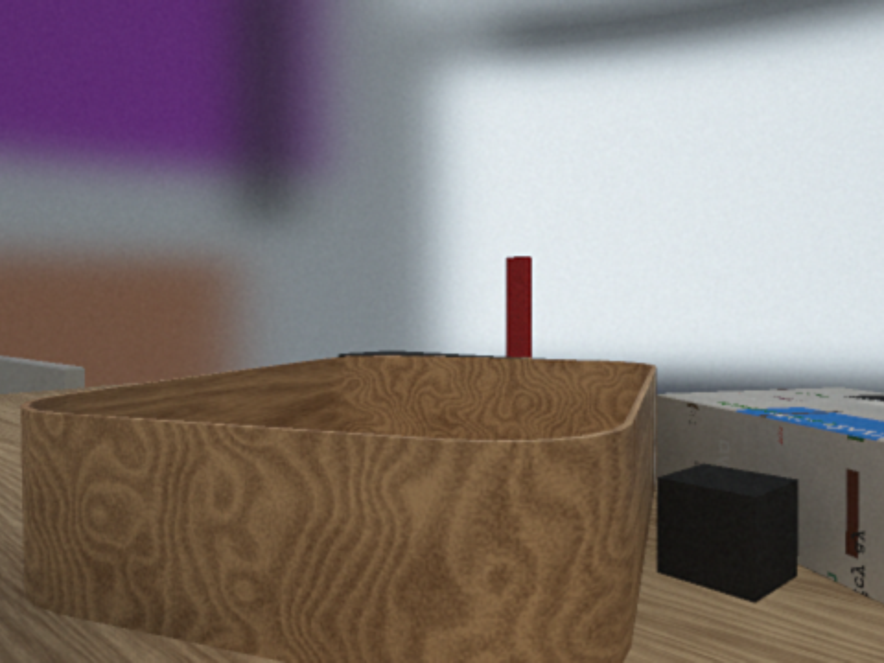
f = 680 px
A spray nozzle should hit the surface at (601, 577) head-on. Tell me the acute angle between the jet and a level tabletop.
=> approx. 0 deg
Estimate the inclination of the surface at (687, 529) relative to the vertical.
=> approx. 0 deg
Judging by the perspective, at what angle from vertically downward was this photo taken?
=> approx. 88 deg
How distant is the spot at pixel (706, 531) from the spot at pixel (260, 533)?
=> approx. 15.7 centimeters
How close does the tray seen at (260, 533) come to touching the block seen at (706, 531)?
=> approx. 0.5 centimeters
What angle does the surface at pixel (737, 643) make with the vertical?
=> approx. 90 deg
